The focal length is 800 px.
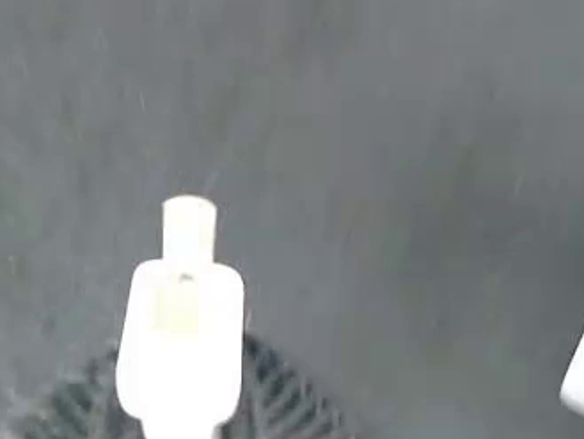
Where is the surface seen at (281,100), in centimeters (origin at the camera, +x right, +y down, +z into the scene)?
(-0.3, -3.1, 21.5)

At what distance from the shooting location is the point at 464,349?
0.232 metres

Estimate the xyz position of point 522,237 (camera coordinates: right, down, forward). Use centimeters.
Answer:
(6.4, 0.5, 23.3)

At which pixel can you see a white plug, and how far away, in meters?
(180, 301), 0.109 meters

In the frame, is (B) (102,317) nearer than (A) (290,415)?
No

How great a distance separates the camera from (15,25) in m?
0.200

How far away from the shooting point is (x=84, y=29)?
203 millimetres

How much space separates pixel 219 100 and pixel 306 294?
2.26 inches

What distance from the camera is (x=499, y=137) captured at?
0.229 meters

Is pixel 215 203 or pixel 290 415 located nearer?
pixel 290 415

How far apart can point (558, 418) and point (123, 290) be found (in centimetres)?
13.1

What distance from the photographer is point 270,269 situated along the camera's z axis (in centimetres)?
21.8

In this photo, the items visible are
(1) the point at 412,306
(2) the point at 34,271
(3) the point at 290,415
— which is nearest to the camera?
(3) the point at 290,415

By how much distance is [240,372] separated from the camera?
11.2 cm

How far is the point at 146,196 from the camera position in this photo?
0.209 metres

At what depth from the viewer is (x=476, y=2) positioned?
0.731 feet

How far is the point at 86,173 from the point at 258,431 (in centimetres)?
12.1

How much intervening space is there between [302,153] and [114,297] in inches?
2.49
